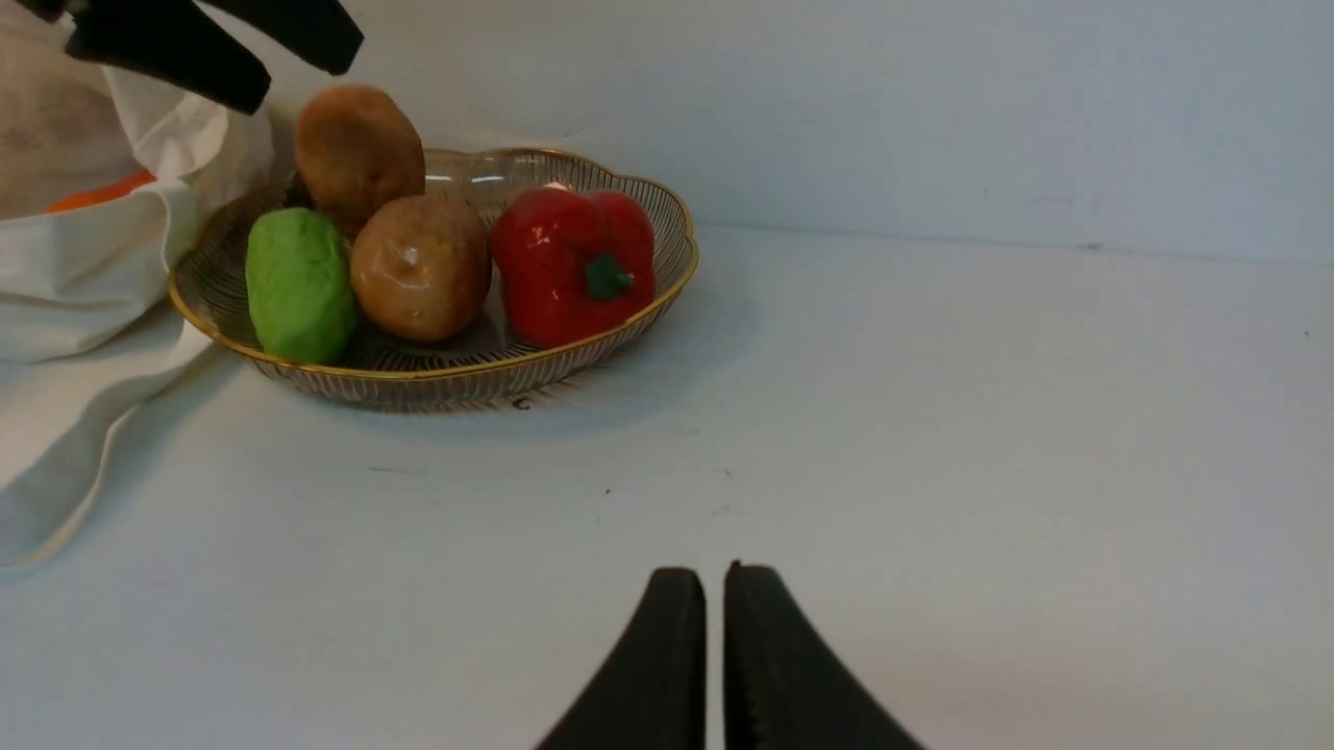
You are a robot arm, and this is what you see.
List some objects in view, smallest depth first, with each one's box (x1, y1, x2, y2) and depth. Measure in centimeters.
- green chayote: [245, 208, 359, 364], 40.9 cm
- brown potato: [350, 196, 492, 343], 41.4 cm
- red bell pepper: [492, 186, 654, 348], 41.7 cm
- white cloth bag: [0, 0, 274, 362], 42.1 cm
- gold rimmed glass bowl: [170, 149, 698, 411], 43.8 cm
- brown potato: [295, 84, 425, 236], 46.9 cm
- orange carrot: [45, 170, 155, 214], 52.8 cm

